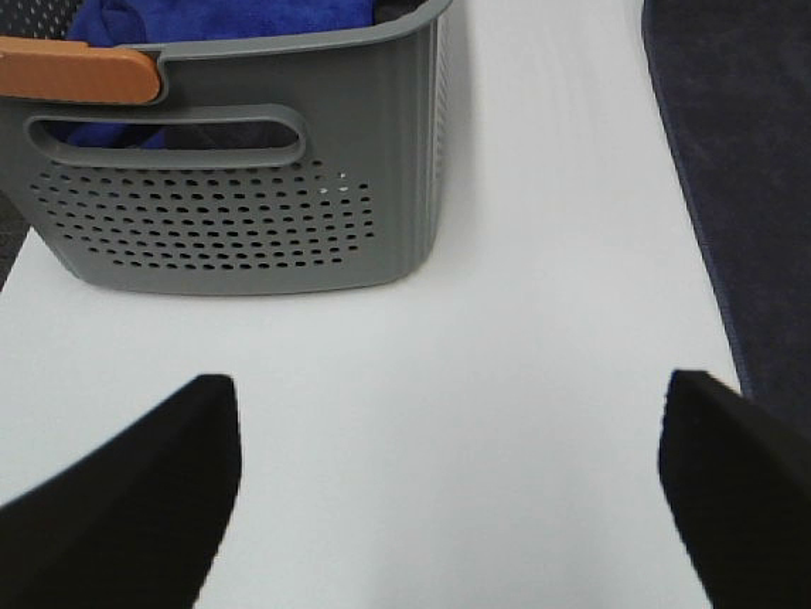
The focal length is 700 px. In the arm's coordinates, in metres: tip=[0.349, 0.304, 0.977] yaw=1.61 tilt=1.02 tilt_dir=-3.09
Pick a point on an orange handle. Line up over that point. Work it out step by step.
Orange handle: at (78, 71)
Spot straight below the gripper: below the picture
Offset right in the picture ≈ -0.145 m
Offset up in the picture ≈ 0.174 m
Picture right, in the arm's axes = (cos(yaw), sin(yaw)) = (cos(1.61), sin(1.61)) = (-0.039, 0.999)
Picture up, in the arm's axes = (-sin(yaw), cos(yaw)) = (-0.999, -0.039)
Move = offset right × picture right + offset up × picture up = -0.145 × (-0.039, 0.999) + 0.174 × (-0.999, -0.039) = (-0.168, -0.152) m
New position = tip + move = (0.349, 0.304) + (-0.168, -0.152) = (0.181, 0.152) m
Length of the move = √((-0.168)² + (-0.152)²) = 0.227 m
Lined up already (within 0.02 m)? 0.227 ≥ 0.02, so no
